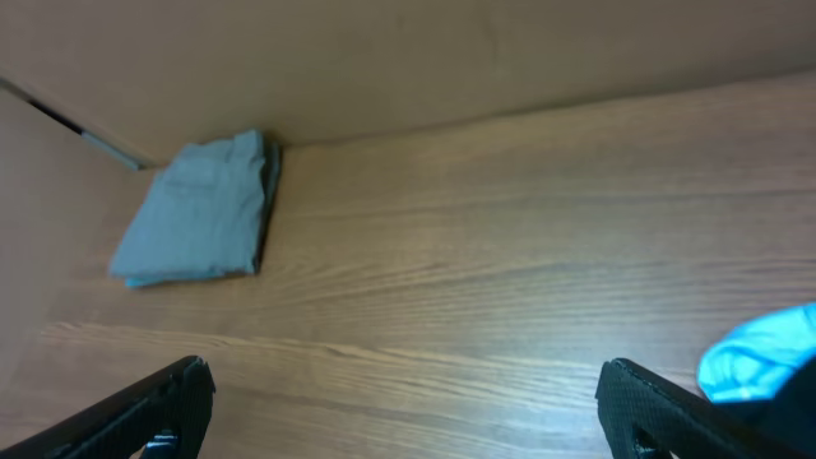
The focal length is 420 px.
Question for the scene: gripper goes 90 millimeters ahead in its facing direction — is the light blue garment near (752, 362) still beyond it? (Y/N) Y
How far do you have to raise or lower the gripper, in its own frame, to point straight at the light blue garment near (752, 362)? 201 millimeters down
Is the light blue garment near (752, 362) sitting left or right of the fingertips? right
